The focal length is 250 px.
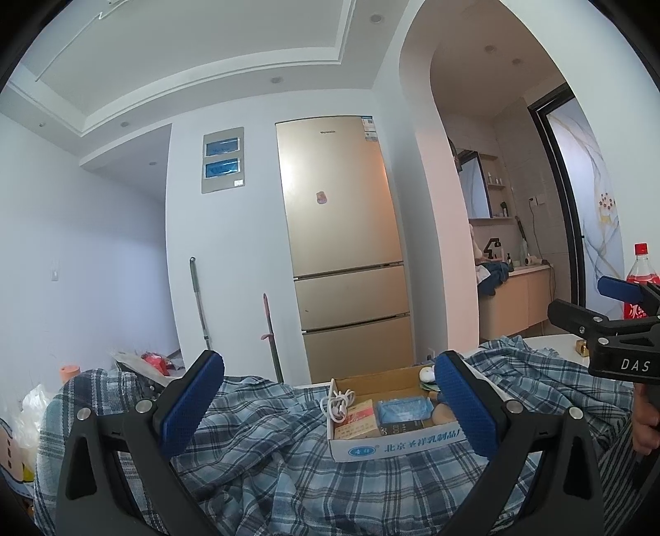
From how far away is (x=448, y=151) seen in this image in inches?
50.31

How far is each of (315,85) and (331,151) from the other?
1030 mm

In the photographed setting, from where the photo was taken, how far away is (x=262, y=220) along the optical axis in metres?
1.609

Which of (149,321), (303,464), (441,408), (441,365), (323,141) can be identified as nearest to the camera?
(441,365)

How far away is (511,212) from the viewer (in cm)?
177.4

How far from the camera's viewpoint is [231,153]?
1578 mm

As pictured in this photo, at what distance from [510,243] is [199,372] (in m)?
2.347

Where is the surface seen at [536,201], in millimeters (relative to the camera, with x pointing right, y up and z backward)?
(1735, 647, -1523)

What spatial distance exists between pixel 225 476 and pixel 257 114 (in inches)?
82.09

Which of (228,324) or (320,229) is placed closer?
(320,229)

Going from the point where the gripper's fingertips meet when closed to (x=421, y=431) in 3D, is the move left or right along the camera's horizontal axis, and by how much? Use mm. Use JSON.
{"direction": "right", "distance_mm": 104}

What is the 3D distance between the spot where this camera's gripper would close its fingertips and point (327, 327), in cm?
102.6

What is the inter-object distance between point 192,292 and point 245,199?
734mm

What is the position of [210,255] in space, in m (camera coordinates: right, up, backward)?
(-0.806, 0.153, -1.573)

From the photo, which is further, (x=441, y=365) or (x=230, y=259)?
(x=230, y=259)

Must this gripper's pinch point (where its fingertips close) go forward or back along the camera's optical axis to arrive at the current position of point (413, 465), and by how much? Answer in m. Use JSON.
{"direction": "forward", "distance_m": 0.088}

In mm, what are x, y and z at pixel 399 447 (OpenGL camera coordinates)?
(81, -195, -237)

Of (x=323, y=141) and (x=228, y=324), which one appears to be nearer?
(x=323, y=141)

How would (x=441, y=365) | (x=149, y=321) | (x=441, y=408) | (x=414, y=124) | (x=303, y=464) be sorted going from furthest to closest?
(x=149, y=321)
(x=414, y=124)
(x=441, y=408)
(x=303, y=464)
(x=441, y=365)

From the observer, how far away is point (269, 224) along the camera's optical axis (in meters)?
1.614

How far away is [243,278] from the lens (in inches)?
62.85

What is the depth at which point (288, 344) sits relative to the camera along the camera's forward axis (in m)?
1.623

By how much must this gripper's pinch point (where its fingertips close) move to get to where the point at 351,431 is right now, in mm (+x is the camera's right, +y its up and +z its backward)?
(26, -149, -134)

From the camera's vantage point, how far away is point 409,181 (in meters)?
1.480

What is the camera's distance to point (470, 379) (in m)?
0.082

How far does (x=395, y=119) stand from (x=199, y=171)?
4.699 ft

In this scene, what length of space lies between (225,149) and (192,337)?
1.375 m
